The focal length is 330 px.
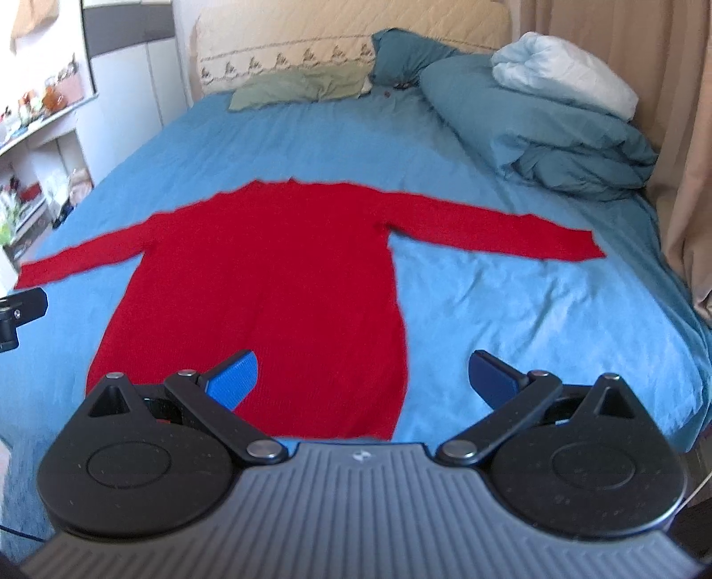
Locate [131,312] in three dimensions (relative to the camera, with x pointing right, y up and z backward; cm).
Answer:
(-35.2, -4.7, -41.4)

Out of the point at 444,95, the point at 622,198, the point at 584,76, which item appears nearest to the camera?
the point at 584,76

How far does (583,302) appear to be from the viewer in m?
0.45

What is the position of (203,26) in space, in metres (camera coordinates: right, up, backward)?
(-0.924, 1.483, -1.325)

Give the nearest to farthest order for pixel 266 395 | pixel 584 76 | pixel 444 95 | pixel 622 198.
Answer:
pixel 266 395 < pixel 584 76 < pixel 622 198 < pixel 444 95

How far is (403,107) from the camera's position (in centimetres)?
119.9

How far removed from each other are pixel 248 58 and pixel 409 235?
5.454 ft

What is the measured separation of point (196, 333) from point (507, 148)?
73.8 cm

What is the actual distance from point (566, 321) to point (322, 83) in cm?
139.8

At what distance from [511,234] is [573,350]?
10.16 inches

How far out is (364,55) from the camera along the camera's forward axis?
152.4 centimetres

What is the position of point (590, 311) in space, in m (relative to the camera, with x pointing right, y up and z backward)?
(0.365, -0.048, -0.437)

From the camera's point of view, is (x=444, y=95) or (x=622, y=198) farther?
(x=444, y=95)

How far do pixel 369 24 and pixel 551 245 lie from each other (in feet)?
5.36

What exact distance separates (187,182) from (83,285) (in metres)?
0.41

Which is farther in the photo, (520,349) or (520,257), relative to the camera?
(520,257)

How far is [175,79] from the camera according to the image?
4.908 feet

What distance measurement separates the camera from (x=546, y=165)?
2.232 feet

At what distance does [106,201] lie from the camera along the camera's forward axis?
713mm

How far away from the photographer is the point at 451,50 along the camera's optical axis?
143.2cm

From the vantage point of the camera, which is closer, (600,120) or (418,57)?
(600,120)

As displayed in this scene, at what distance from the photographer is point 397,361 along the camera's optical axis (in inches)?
14.93

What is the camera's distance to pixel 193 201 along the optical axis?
69.0 cm
